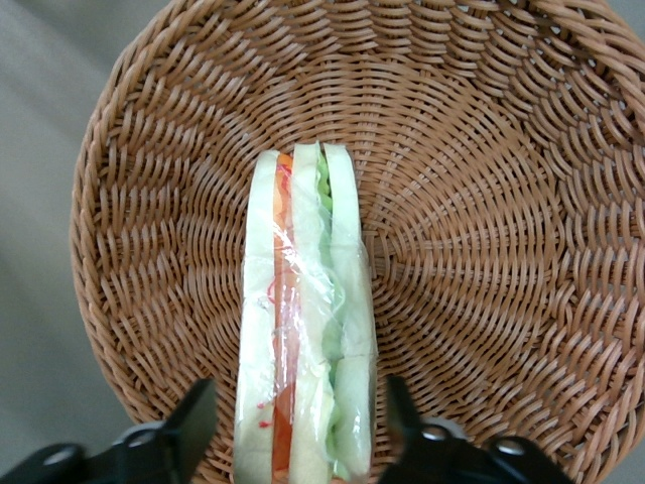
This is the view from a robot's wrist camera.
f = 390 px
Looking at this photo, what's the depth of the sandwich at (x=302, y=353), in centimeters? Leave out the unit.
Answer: 14.0
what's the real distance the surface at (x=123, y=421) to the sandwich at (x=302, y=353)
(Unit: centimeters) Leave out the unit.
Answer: 22.5
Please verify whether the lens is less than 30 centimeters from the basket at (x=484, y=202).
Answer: yes
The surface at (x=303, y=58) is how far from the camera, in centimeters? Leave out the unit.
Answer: 21.1
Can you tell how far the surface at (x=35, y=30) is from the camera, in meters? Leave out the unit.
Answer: 0.252
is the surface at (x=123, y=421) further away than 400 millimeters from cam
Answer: no
